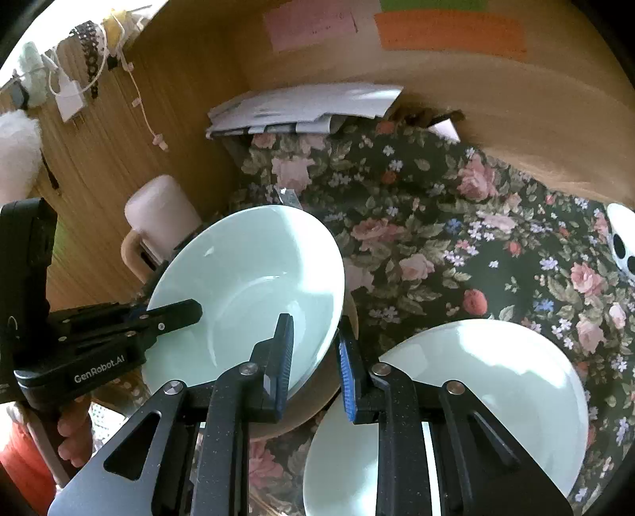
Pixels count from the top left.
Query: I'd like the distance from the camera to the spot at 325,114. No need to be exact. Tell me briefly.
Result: The spot at 325,114 sits 21 centimetres from the camera.
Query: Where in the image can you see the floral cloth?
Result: 456,237
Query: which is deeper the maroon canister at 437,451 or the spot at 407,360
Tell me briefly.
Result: I don't see the maroon canister anywhere in the frame.
